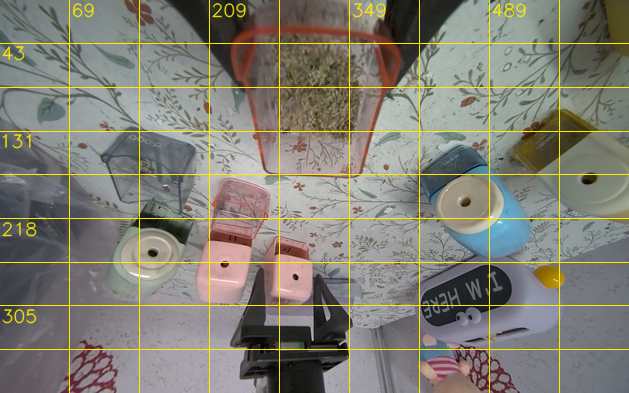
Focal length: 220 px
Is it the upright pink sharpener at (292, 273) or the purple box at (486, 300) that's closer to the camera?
The upright pink sharpener

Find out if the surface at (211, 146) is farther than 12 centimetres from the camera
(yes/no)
Yes

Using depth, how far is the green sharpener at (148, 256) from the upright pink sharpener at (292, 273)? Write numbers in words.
Fifteen centimetres

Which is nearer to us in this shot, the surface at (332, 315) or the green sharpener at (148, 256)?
The green sharpener at (148, 256)

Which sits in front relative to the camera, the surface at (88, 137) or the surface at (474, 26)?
The surface at (474, 26)

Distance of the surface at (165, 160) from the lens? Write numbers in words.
Nineteen centimetres

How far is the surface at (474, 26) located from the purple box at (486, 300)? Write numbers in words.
Thirty-six centimetres

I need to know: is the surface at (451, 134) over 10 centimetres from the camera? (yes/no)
Yes

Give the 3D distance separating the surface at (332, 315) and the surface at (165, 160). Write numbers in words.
Twenty-three centimetres

